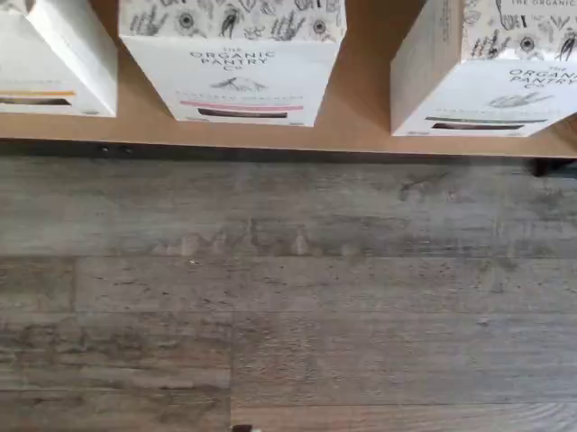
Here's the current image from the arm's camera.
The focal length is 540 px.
The surface at (279, 341) sits 20.7 in from the camera.
The camera sees the surface at (543, 212) at a depth of 21.8 in.
The z-distance from the camera to the surface at (115, 109) is 18.3 in.
From the viewpoint of this photo, the surface at (161, 354) is 20.4 in away.
